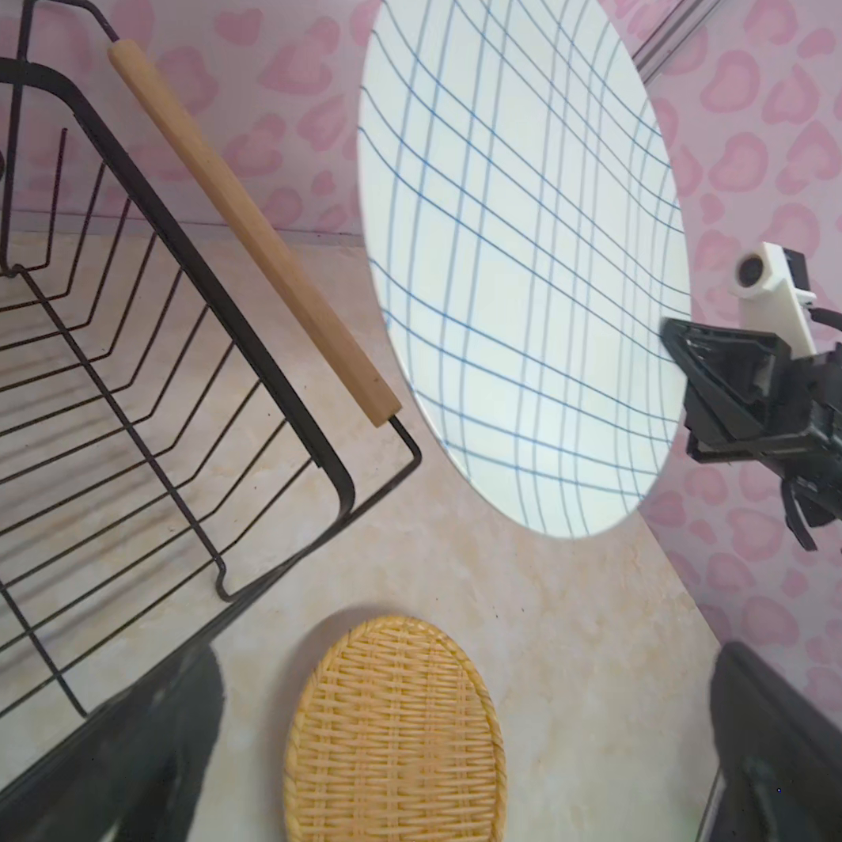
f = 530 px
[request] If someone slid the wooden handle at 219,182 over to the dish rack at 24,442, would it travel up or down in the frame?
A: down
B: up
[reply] A: down
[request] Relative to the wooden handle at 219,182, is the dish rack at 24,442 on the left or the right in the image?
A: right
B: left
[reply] B: left
